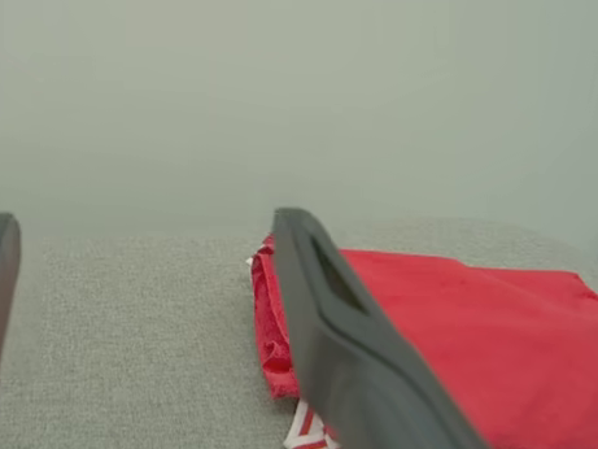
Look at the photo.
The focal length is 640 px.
What's the depth of the surface at x=64, y=107 in this frame?
68.6 cm
What's the depth of the surface at x=413, y=134 in this frame?
82.5 cm
What's the depth of the surface at x=420, y=183 in this frame?
85.9 cm
What's the depth of the surface at x=240, y=312 in this frame?
38.6 cm
What's the depth of the surface at x=463, y=229 in this frame?
55.4 cm
